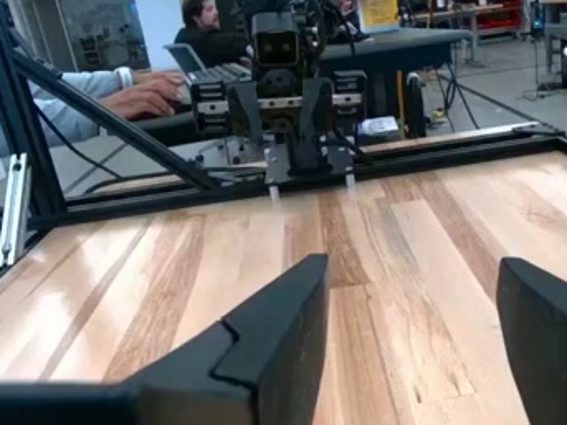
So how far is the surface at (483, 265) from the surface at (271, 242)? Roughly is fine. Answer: 240 millimetres
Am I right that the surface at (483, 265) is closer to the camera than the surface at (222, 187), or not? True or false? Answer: True
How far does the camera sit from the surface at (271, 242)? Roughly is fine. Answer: 619 millimetres
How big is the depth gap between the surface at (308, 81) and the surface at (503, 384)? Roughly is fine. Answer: 204 millimetres
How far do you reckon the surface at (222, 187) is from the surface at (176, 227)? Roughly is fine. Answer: 99 millimetres
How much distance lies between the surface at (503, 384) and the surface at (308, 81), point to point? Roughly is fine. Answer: 342 millimetres
